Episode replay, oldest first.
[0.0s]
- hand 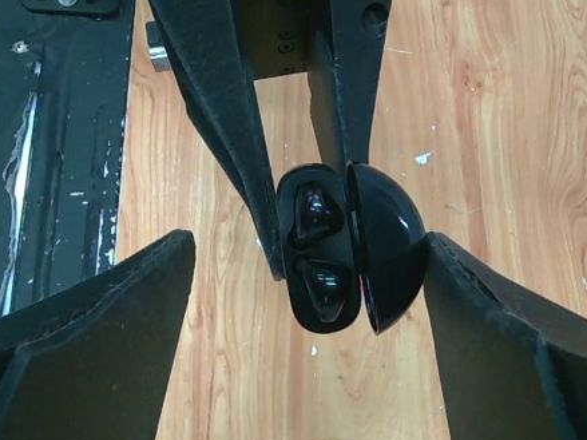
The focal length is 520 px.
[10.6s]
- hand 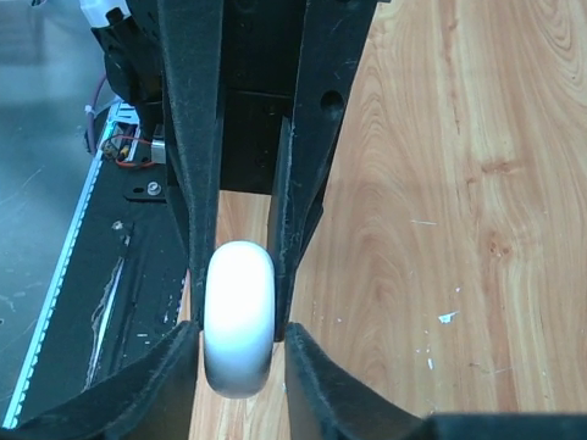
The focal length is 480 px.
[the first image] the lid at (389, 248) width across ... 18 millimetres.
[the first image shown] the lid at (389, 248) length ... 38 millimetres.
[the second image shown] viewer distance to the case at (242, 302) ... 133 millimetres.
